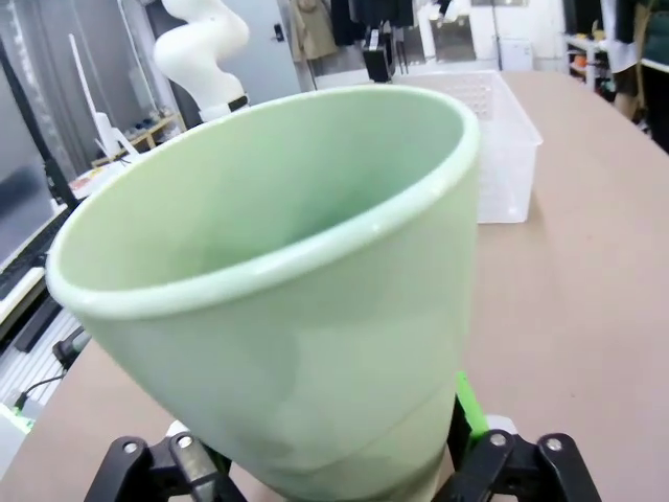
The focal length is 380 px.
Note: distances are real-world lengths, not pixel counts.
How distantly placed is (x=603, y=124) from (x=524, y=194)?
30.5 cm

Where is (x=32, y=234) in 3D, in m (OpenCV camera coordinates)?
(-0.916, -0.092, 0.892)

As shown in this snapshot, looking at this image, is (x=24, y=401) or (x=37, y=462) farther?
(x=24, y=401)

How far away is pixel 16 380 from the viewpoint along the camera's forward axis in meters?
0.483

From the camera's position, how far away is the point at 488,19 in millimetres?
2836

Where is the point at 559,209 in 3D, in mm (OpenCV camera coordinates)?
(195, -48, 291)

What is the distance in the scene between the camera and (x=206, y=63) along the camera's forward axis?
2.204 ft

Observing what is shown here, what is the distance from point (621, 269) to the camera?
0.220 m

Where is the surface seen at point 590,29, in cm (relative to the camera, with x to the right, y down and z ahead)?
(237.5, -220.1, 248.9)

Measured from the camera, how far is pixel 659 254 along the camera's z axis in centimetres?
21.7

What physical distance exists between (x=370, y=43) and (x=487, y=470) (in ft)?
1.515

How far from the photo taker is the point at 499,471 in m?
0.075

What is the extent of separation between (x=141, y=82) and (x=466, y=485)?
11.807 ft

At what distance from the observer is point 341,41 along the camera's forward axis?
322.9cm

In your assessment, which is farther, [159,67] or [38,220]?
[38,220]

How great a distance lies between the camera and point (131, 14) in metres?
2.584

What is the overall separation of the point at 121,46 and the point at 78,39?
506 millimetres

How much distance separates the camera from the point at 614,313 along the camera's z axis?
19.5 cm

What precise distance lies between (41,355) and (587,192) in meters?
0.832

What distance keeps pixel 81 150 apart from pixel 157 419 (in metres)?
2.881

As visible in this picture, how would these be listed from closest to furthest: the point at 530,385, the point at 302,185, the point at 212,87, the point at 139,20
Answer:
the point at 302,185 < the point at 530,385 < the point at 212,87 < the point at 139,20

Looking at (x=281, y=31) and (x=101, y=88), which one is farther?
(x=281, y=31)

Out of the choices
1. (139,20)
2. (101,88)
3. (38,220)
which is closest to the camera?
(38,220)
